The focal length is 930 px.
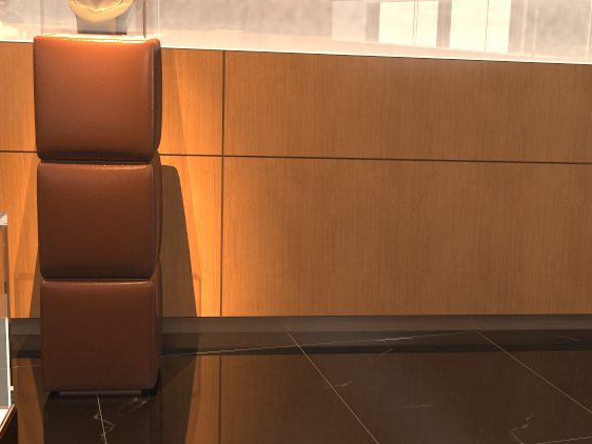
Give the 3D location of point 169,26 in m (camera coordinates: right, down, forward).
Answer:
(-0.60, -0.93, 4.52)

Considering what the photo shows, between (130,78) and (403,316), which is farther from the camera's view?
(403,316)

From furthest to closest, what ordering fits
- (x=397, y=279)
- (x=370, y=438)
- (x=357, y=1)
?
(x=397, y=279) > (x=357, y=1) > (x=370, y=438)

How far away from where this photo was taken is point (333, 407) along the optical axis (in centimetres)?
396

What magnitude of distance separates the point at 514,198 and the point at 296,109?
4.05ft

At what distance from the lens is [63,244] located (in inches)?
152

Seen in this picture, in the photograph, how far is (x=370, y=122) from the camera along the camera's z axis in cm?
468

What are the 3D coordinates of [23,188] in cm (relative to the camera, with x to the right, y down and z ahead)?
(-130, -16, 462)

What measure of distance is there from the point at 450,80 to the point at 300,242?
1119 millimetres

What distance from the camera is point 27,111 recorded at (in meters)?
4.54

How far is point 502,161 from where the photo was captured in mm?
4781

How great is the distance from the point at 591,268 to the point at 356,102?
5.16 feet

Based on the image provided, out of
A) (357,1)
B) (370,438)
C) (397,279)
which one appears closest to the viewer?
(370,438)

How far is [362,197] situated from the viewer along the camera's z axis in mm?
4759

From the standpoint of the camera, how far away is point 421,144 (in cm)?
473

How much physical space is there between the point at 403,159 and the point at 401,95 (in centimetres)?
33

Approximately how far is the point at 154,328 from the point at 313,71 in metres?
1.50

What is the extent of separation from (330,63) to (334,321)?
1.35 metres

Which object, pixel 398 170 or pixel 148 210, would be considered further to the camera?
pixel 398 170

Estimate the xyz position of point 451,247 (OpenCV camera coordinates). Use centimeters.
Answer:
(81, 14, 485)

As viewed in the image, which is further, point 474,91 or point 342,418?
point 474,91

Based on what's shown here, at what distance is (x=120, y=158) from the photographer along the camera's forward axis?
3828 millimetres

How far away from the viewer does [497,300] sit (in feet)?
16.2
